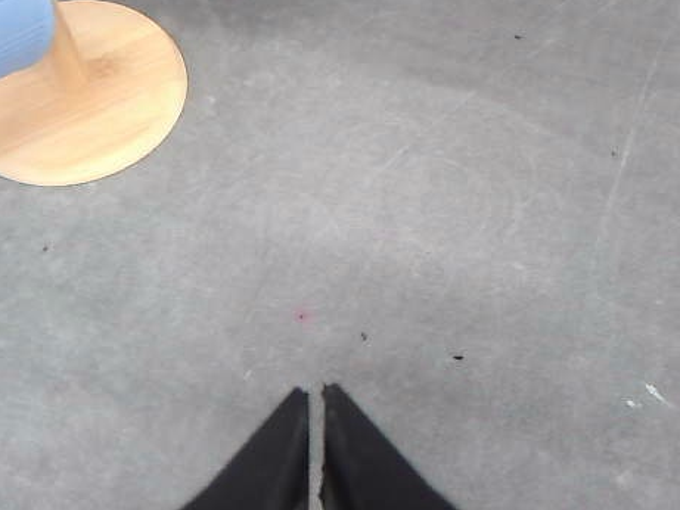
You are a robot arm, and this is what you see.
hey which is further back, the point at (384,143) or the point at (198,475) Answer: the point at (384,143)
How far do you reckon the point at (198,475) is from the point at (207,62)? Answer: 276 millimeters
Roughly how far is the point at (21,354) from the point at (661,336) in the actual scene? Answer: 354 millimeters
camera distance: the point at (522,509) less than the point at (207,62)? Reply YES or NO. Answer: YES
From where this photo was taken, how far away is the point at (661,336)? Answer: 380 millimeters
At what distance from the camera does the point at (350,176) appear? Answer: 423 millimeters
